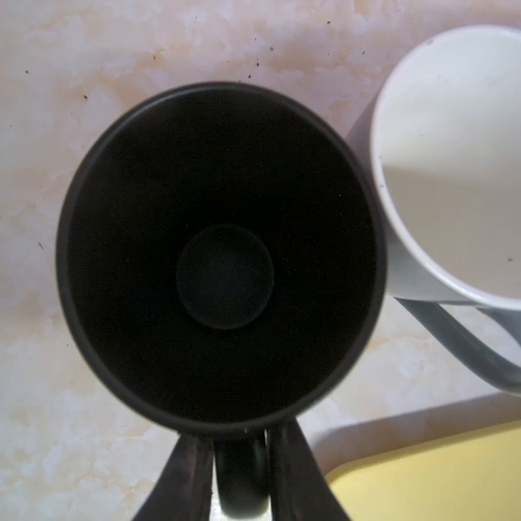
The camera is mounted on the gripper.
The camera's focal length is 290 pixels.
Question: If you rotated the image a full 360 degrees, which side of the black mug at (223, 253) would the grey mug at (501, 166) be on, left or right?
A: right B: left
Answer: A

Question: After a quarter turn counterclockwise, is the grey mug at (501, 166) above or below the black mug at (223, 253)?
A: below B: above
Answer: B

